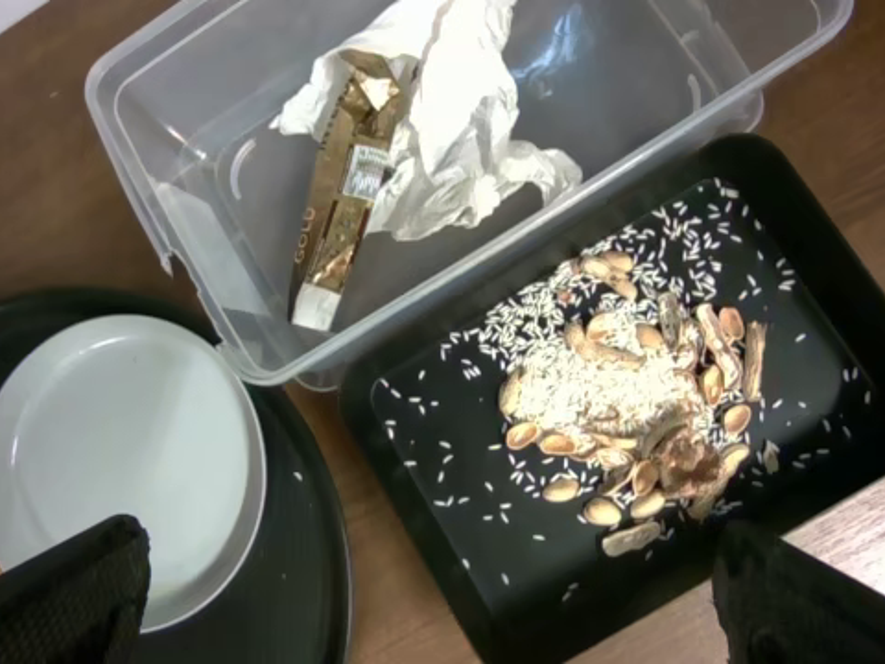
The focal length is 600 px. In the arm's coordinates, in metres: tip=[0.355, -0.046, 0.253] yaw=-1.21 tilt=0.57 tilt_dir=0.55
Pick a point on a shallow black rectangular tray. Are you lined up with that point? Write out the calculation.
Shallow black rectangular tray: at (541, 596)
Where the gripper would land: (481, 447)
Error right in the image ≈ 0.034 m
Error up in the image ≈ -0.083 m
Image right, in the arm's axes = (cos(yaw), sin(yaw)) = (cos(-1.21), sin(-1.21)) = (0.353, -0.936)
Image up, in the arm's axes = (-sin(yaw), cos(yaw)) = (0.936, 0.353)
Move = error right × image right + error up × image up = 0.034 × (0.353, -0.936) + (-0.083) × (0.936, 0.353) = (-0.066, -0.061) m
Goal = tip + move = (0.355, -0.046) + (-0.066, -0.061) = (0.289, -0.107) m
Distance to move = √((-0.066)² + (-0.061)²) = 0.090 m
Lined up (within 0.02 m)? 0.090 ≥ 0.02, so no
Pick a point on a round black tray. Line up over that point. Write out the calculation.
Round black tray: at (275, 618)
Where the gripper would land: (481, 447)
Error right in the image ≈ -0.121 m
Error up in the image ≈ -0.103 m
Image right, in the arm's axes = (cos(yaw), sin(yaw)) = (cos(-1.21), sin(-1.21)) = (0.353, -0.936)
Image up, in the arm's axes = (-sin(yaw), cos(yaw)) = (0.936, 0.353)
Move = error right × image right + error up × image up = -0.121 × (0.353, -0.936) + (-0.103) × (0.936, 0.353) = (-0.139, 0.077) m
Goal = tip + move = (0.355, -0.046) + (-0.139, 0.077) = (0.216, 0.031) m
Distance to move = √((-0.139)² + 0.077²) = 0.159 m
Lined up before moving (within 0.02 m)? 0.159 ≥ 0.02, so no
